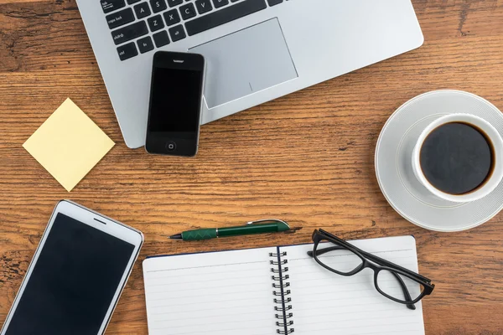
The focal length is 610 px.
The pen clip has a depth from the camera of 70.2 cm.
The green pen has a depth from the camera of 68.8 cm.
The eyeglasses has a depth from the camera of 67.3 cm.
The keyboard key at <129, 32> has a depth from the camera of 66.9 cm.
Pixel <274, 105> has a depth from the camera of 70.7 cm.
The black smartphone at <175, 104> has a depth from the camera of 67.5 cm.
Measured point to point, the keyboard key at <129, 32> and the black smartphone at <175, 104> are 9.4 cm apart.
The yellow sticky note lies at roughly 70.2 cm from the camera.
